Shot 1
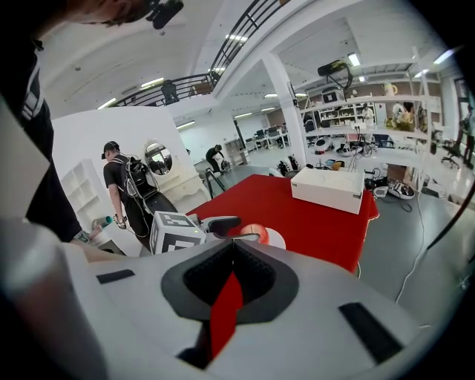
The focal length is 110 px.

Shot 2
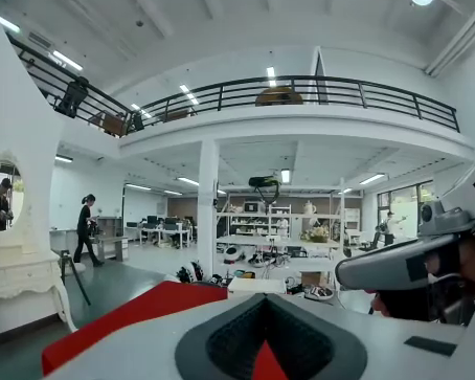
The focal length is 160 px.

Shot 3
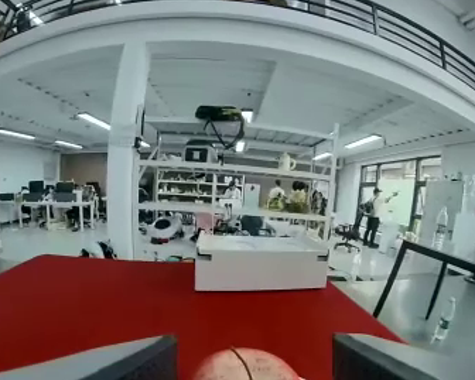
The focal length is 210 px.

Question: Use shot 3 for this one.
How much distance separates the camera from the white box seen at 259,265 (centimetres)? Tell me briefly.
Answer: 35.3 centimetres from the camera.

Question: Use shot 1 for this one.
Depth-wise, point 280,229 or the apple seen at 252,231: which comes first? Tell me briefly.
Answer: I'd say the apple seen at 252,231.

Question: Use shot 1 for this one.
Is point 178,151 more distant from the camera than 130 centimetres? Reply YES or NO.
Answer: YES

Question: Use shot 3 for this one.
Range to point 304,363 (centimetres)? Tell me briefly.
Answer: It's 17.6 centimetres away.

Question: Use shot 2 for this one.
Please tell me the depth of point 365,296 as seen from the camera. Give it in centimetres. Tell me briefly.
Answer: Its depth is about 153.3 centimetres.

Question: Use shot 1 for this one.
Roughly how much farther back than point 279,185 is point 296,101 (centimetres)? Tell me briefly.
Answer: It's 97.2 centimetres deeper.

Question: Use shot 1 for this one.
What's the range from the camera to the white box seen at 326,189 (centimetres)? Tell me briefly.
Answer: The camera is 29.6 centimetres from the white box seen at 326,189.

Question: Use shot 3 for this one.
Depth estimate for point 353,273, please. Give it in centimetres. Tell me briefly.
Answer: Looks like 299.0 centimetres.

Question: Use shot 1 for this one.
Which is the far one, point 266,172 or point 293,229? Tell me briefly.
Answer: Point 266,172 lies farther out.

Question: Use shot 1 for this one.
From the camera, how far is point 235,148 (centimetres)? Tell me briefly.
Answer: Close to 498.6 centimetres.

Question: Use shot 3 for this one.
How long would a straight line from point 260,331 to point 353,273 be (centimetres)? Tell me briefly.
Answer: The distance is about 352.5 centimetres.

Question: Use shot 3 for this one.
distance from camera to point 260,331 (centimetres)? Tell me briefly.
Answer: Approximately 23.8 centimetres.

